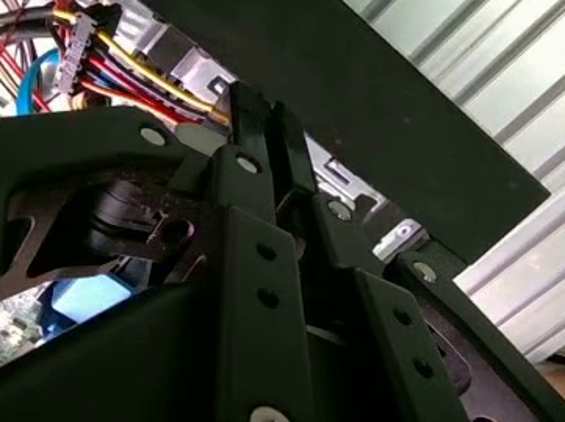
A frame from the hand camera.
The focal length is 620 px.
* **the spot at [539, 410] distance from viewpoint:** 10.5 cm.
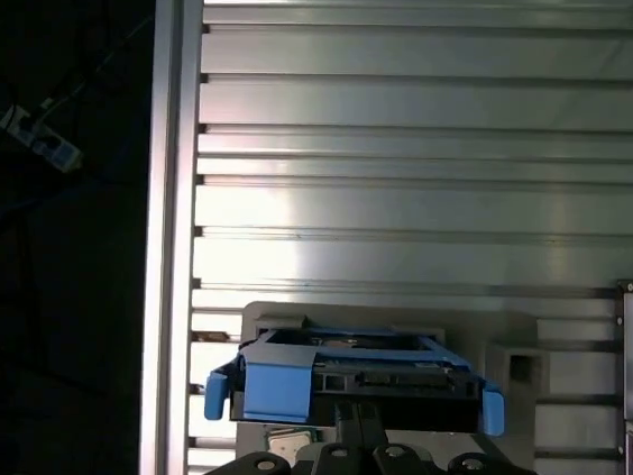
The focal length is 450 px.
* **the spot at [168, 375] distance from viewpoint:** 34.0 cm.
